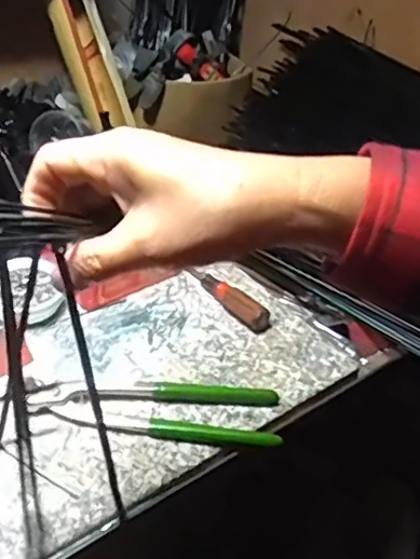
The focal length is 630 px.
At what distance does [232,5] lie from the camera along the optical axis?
37.22 inches

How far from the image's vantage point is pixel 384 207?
0.278 meters

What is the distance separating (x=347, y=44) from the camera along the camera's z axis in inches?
31.89

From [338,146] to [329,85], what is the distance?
3.45 inches

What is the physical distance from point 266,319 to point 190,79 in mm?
417

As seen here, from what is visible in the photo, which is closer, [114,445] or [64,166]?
[64,166]

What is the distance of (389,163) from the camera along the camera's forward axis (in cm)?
28.8

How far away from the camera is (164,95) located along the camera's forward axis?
0.840m

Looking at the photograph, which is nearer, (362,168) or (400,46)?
(362,168)

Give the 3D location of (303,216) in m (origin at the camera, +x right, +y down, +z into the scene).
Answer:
(0.040, -0.027, 0.275)

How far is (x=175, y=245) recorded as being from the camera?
27.1cm

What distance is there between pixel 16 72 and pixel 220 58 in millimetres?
292

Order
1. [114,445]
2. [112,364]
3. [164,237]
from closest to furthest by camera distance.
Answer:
[164,237] → [114,445] → [112,364]

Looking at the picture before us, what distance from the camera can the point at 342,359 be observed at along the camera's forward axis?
1.878 feet

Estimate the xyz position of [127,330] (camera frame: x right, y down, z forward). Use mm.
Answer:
(-74, 46, 567)

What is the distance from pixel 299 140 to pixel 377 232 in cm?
50.6

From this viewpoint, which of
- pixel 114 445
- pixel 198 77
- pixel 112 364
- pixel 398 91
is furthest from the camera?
pixel 198 77

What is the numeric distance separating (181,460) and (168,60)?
0.553 metres

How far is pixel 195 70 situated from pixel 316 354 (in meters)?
0.458

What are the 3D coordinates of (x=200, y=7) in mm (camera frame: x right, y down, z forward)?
(-14, -378, 862)

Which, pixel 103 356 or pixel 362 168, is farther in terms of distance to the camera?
pixel 103 356

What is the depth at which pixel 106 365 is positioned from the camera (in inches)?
20.85

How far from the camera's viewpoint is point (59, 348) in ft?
1.777
